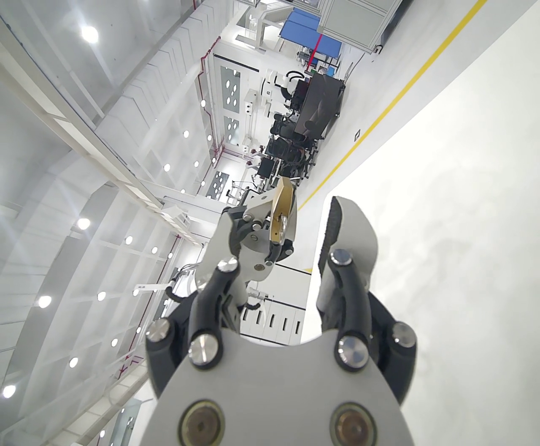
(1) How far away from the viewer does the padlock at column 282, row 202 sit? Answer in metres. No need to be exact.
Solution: The depth is 0.16 metres.
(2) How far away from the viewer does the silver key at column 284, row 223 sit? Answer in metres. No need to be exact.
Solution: The depth is 0.17 metres.
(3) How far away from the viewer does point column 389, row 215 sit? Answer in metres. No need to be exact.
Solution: The depth is 0.33 metres.
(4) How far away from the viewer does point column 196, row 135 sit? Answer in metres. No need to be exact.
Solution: The depth is 5.79 metres.
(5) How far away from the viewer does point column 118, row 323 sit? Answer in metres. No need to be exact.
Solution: The depth is 4.69 metres.
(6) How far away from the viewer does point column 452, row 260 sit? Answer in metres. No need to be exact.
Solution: The depth is 0.20 metres.
